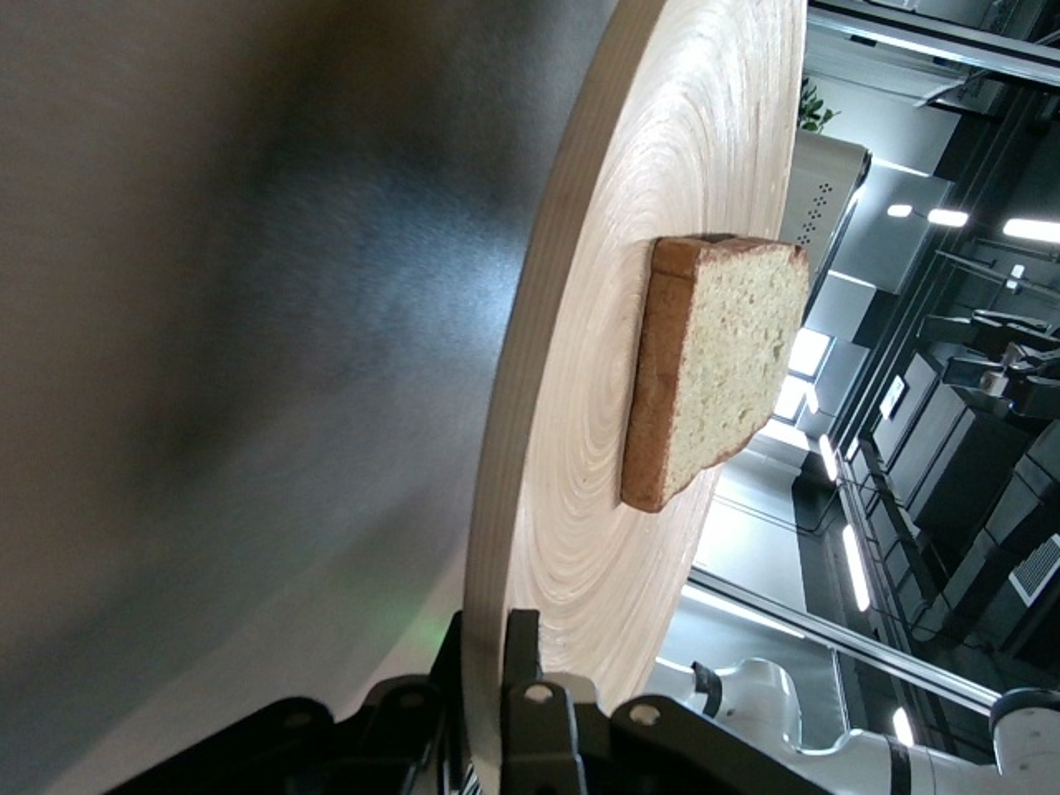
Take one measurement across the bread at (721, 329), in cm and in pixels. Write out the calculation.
Real size ≈ 7.7 cm
Edges: (700, 469), (735, 239)
Apparent size = √((735 - 700)² + (469 - 239)²) = 233 px
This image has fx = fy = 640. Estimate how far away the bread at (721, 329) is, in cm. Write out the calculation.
Distance from the camera = focal length × real size / apparent size = 640 × 7.7 / 233 = 21.2 cm
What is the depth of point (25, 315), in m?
0.081
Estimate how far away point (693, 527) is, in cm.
30.5
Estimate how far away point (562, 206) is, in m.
0.105
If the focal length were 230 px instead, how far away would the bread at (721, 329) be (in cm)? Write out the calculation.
Distance from the camera = focal length × real size / apparent size = 230 × 7.7 / 233 = 7.6 cm
